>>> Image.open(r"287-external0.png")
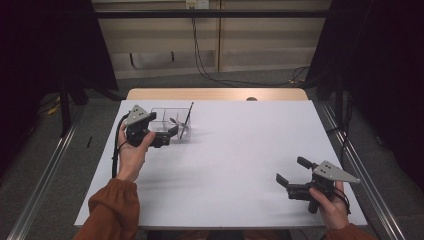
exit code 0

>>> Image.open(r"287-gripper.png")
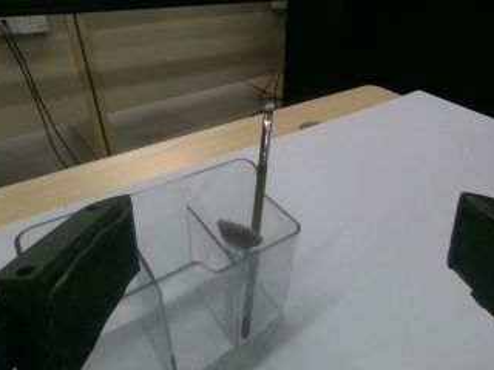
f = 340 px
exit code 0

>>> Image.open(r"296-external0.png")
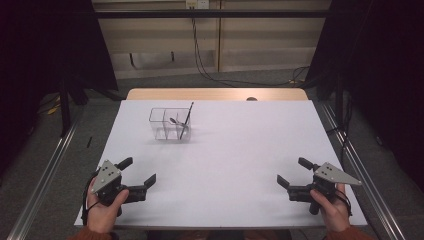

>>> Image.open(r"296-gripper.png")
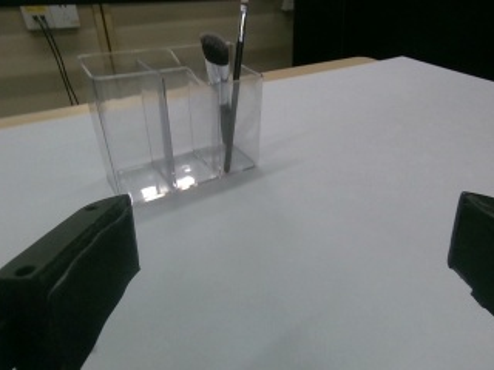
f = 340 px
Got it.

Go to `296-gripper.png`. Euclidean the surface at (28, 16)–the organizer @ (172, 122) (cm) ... 125.2
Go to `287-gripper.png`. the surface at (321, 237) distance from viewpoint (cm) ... 29.8
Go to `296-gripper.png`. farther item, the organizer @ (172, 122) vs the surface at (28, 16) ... surface at (28, 16)
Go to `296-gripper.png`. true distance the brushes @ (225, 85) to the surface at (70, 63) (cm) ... 129.4
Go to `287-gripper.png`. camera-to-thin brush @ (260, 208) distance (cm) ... 20.7
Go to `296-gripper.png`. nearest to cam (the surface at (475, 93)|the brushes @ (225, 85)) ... brushes @ (225, 85)
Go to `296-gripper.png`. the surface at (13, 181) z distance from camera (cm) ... 29.0
